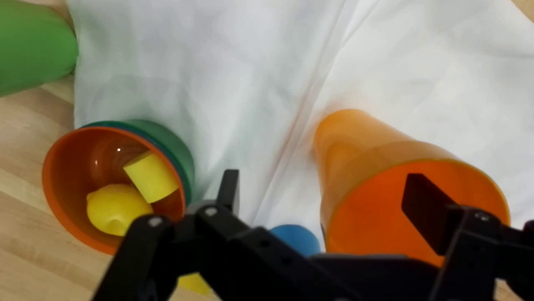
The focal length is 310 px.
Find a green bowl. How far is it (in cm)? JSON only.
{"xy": [177, 152], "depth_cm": 26.0}
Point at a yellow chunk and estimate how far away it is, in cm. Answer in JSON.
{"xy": [152, 177], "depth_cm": 24.5}
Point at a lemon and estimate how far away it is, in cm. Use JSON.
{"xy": [119, 209], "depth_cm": 25.8}
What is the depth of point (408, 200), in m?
0.156
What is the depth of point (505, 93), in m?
0.267
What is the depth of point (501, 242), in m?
0.106
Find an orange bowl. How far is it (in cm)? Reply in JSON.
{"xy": [77, 163], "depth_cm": 27.6}
